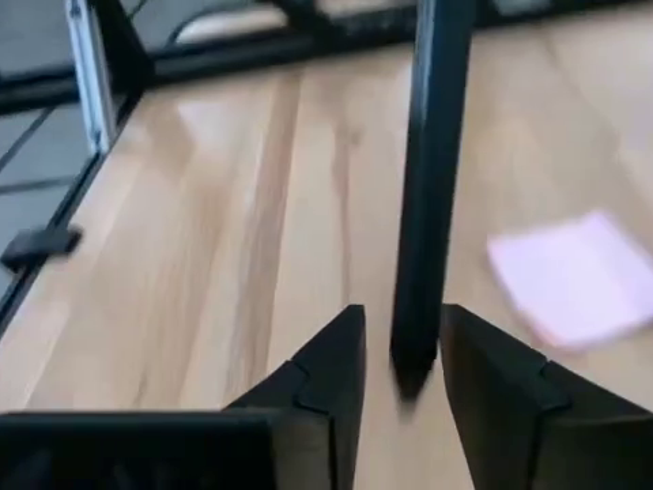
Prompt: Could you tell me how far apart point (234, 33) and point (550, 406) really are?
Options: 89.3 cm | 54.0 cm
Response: 54.0 cm

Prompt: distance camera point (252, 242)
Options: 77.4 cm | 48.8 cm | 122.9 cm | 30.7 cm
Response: 30.7 cm

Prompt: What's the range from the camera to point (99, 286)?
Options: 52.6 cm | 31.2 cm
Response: 31.2 cm

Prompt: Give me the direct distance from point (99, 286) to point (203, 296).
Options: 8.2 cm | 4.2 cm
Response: 8.2 cm

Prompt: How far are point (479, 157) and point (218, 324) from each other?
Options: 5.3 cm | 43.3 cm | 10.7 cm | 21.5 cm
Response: 21.5 cm

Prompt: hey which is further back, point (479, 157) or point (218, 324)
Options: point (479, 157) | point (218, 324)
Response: point (479, 157)

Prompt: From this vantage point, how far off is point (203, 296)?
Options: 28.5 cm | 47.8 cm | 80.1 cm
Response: 28.5 cm

